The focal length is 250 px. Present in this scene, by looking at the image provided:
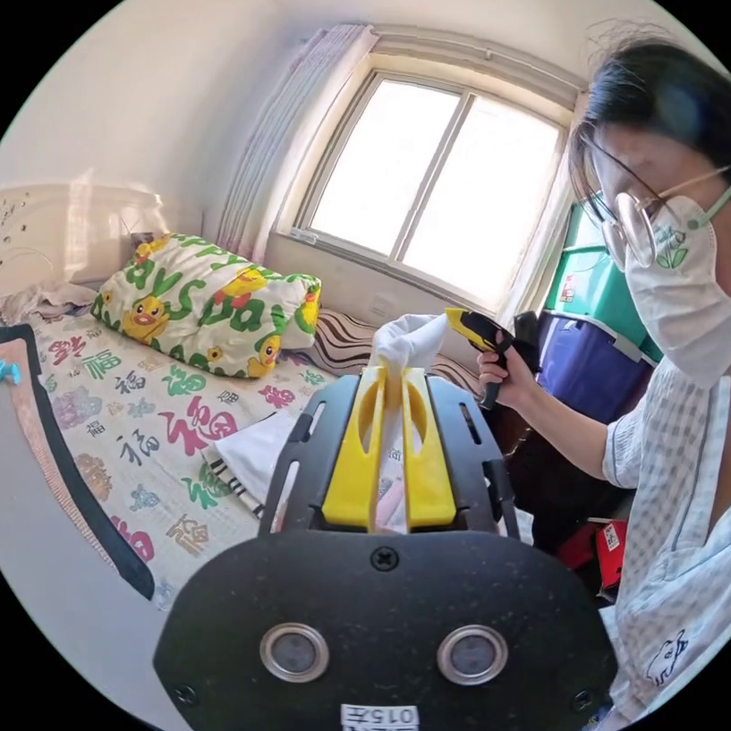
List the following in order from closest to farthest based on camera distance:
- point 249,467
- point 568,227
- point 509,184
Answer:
point 249,467, point 568,227, point 509,184

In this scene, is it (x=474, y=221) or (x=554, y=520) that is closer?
(x=554, y=520)

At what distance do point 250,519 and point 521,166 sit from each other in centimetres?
237.9

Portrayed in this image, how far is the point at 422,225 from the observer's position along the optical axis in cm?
158.5

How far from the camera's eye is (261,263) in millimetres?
1637

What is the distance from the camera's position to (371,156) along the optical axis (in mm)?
1516

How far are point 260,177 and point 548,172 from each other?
206.8 cm

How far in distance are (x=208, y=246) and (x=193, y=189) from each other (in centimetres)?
108.9

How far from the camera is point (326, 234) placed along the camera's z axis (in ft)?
5.768

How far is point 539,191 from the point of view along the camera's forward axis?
125.3 cm

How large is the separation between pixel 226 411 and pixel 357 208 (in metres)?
1.650

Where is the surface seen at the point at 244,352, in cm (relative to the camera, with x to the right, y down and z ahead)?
(-48.6, -4.8, 95.0)

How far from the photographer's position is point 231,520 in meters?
0.469

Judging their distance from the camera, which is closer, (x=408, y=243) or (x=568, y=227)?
(x=568, y=227)

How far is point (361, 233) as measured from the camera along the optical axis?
1.734 metres

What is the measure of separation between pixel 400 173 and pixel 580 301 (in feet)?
4.913

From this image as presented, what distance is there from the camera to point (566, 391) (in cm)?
83.5

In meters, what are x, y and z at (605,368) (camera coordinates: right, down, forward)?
(0.965, 0.016, 0.722)

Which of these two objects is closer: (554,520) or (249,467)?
(249,467)

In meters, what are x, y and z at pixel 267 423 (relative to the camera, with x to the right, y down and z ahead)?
(-0.299, 0.176, 0.729)

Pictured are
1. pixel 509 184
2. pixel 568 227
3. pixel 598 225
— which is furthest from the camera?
pixel 509 184

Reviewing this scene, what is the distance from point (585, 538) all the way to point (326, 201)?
266.9cm

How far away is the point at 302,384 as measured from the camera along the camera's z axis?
1.143 meters
